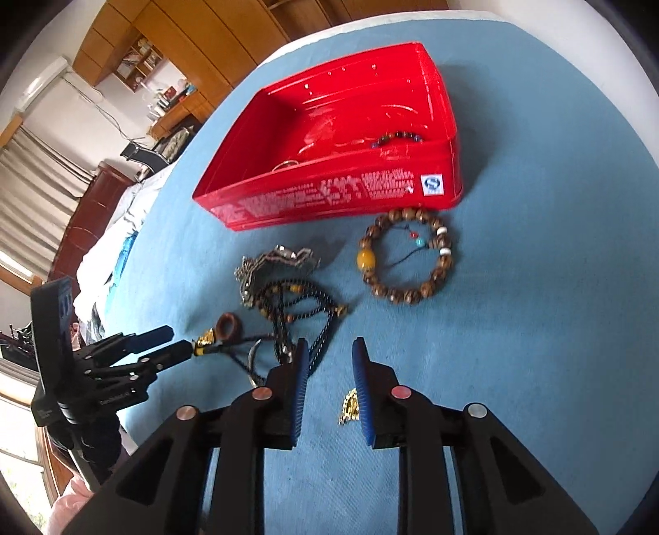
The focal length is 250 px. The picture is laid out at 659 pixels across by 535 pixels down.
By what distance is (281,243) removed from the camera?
235mm

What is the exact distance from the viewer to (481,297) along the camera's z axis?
0.473 feet

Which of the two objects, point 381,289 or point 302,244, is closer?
point 381,289

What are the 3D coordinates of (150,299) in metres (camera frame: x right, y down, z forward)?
(-0.272, 0.028, 0.312)

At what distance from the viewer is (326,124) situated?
0.291 m

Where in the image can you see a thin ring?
[286, 164]

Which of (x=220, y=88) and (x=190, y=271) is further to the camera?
(x=220, y=88)

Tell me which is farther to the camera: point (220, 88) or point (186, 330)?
point (220, 88)

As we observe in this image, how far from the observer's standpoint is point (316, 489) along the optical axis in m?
0.133

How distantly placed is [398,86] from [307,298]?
12.18 inches

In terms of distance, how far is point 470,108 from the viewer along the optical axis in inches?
8.23

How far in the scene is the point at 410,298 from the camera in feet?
0.516

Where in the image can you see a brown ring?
(229, 325)

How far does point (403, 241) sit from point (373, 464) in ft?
0.518

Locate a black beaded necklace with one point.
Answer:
[305, 313]

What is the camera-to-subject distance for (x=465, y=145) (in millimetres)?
193

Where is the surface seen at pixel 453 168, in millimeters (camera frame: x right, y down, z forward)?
(81, -74, 141)

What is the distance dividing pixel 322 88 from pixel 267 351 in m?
0.349

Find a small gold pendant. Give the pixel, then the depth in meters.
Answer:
[349,405], 0.151 meters

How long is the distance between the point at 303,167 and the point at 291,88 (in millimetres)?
245

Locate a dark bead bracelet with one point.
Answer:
(398,138)

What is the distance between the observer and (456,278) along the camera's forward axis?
6.15 inches
